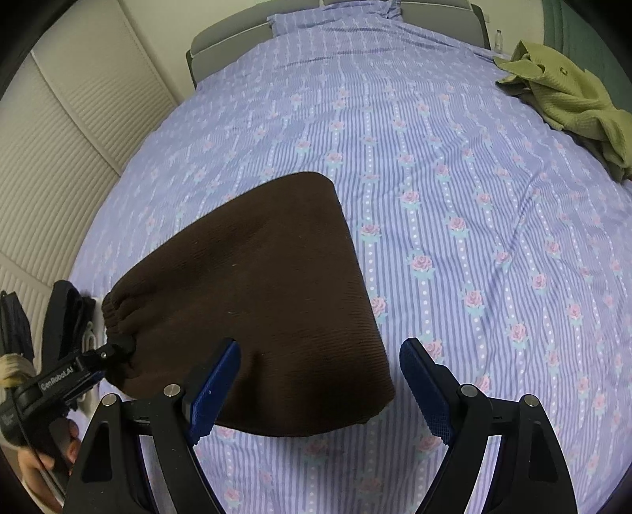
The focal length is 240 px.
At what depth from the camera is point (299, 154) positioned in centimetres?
34.7

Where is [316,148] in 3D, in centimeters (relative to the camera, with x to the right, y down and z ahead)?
(-0.4, -19.2, 34.3)

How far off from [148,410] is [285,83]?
2.507ft

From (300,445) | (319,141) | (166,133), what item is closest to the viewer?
(300,445)

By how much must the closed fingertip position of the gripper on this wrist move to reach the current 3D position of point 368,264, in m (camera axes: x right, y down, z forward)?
(0.048, -0.044, 0.114)

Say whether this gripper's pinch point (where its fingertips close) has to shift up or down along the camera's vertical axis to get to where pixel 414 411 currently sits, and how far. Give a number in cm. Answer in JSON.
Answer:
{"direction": "down", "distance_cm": 8.2}

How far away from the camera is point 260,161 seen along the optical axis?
36.3 centimetres

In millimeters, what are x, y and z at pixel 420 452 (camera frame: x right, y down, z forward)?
(86, 153, 152)

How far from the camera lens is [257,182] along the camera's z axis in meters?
0.341

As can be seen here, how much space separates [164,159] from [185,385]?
678mm

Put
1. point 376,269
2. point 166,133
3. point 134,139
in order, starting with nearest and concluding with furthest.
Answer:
point 376,269 → point 166,133 → point 134,139

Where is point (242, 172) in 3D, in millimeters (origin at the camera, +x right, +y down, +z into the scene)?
(-127, -165, 365)

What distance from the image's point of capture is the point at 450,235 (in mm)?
237

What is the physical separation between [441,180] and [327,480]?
14.12 inches

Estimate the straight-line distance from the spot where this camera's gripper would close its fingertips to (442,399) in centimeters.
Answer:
7.4

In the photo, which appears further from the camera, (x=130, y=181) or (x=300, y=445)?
(x=130, y=181)

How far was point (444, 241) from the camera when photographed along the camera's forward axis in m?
0.235

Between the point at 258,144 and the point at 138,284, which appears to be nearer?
the point at 138,284

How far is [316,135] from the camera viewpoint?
1.179 ft

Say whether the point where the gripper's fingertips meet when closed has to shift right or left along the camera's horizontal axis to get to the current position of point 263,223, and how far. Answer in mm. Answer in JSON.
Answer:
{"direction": "left", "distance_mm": 48}

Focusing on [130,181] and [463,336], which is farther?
[130,181]

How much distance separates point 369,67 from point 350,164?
48.7 cm

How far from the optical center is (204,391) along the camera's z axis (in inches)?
2.83

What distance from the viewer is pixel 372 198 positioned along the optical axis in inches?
10.99

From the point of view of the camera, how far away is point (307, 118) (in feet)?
1.288

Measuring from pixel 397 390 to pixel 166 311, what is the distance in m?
0.218

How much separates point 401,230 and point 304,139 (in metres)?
0.235
